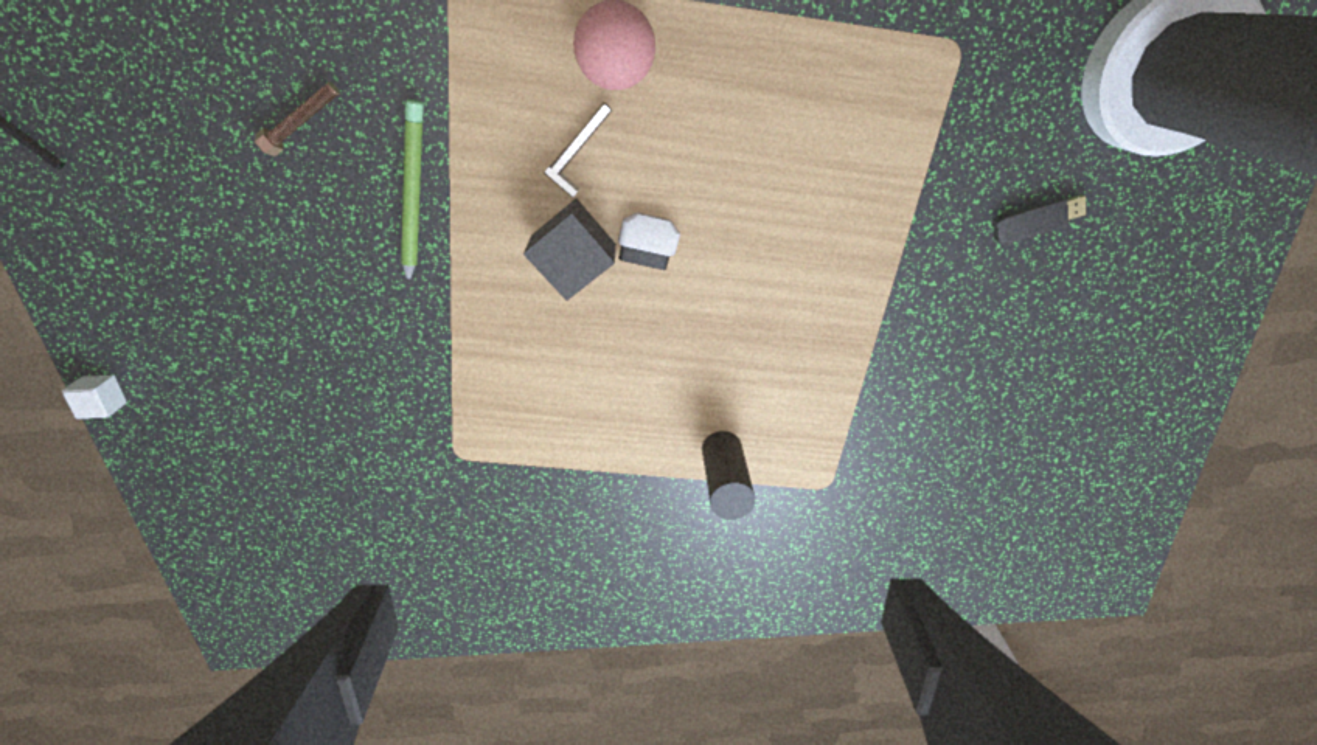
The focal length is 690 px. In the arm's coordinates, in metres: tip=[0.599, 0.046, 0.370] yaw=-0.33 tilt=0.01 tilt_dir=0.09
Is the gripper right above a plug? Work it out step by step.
Plug: pixel (648, 241)
Spot straight below the gripper: (633, 183)
Error right in the picture ≈ 0.009 m
Error up in the picture ≈ -0.033 m
Picture right, in the arm's axes = (cos(yaw), sin(yaw)) = (cos(-0.33), sin(-0.33)) = (0.946, -0.324)
Picture up, in the arm's axes = (-sin(yaw), cos(yaw)) = (0.324, 0.946)
Move = error right × picture right + error up × picture up = 0.009 × (0.946, -0.324) + (-0.033) × (0.324, 0.946) = (-0.002, -0.034) m
Target = tip + move = (0.599, 0.046) + (-0.002, -0.034) = (0.597, 0.012) m
Length of the move = √((-0.002)² + (-0.034)²) = 0.034 m
Lined up (within 0.02 m)? 0.034 ≥ 0.02, so no
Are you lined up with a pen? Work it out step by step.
Pen: pixel (412, 185)
Spot straight below the gripper: (633, 183)
Error right in the picture ≈ -0.128 m
Error up in the picture ≈ 0.001 m
Picture right, in the arm's axes = (cos(yaw), sin(yaw)) = (cos(-0.33), sin(-0.33)) = (0.946, -0.324)
Picture up, in the arm's axes = (-sin(yaw), cos(yaw)) = (0.324, 0.946)
Move = error right × picture right + error up × picture up = -0.128 × (0.946, -0.324) + 0.001 × (0.324, 0.946) = (-0.121, 0.042) m
Target = tip + move = (0.599, 0.046) + (-0.121, 0.042) = (0.478, 0.088) m
Length of the move = √((-0.121)² + 0.042²) = 0.128 m
Lined up (within 0.02 m)? 0.128 ≥ 0.02, so no
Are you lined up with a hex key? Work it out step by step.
Hex key: pixel (575, 148)
Spot straight below the gripper: (633, 183)
Error right in the picture ≈ -0.033 m
Error up in the picture ≈ 0.022 m
Picture right, in the arm's axes = (cos(yaw), sin(yaw)) = (cos(-0.33), sin(-0.33)) = (0.946, -0.324)
Picture up, in the arm's axes = (-sin(yaw), cos(yaw)) = (0.324, 0.946)
Move = error right × picture right + error up × picture up = -0.033 × (0.946, -0.324) + 0.022 × (0.324, 0.946) = (-0.024, 0.032) m
Target = tip + move = (0.599, 0.046) + (-0.024, 0.032) = (0.575, 0.078) m
Length of the move = √((-0.024)² + 0.032²) = 0.040 m
Lined up (within 0.02 m)? 0.040 ≥ 0.02, so no
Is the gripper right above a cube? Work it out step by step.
Cube: pixel (570, 250)
Spot straight below the gripper: (633, 183)
Error right in the picture ≈ -0.036 m
Error up in the picture ≈ -0.029 m
Picture right, in the arm's axes = (cos(yaw), sin(yaw)) = (cos(-0.33), sin(-0.33)) = (0.946, -0.324)
Picture up, in the arm's axes = (-sin(yaw), cos(yaw)) = (0.324, 0.946)
Move = error right × picture right + error up × picture up = -0.036 × (0.946, -0.324) + (-0.029) × (0.324, 0.946) = (-0.043, -0.016) m
Target = tip + move = (0.599, 0.046) + (-0.043, -0.016) = (0.556, 0.030) m
Length of the move = √((-0.043)² + (-0.016)²) = 0.046 m
Lined up (within 0.02 m)? 0.046 ≥ 0.02, so no
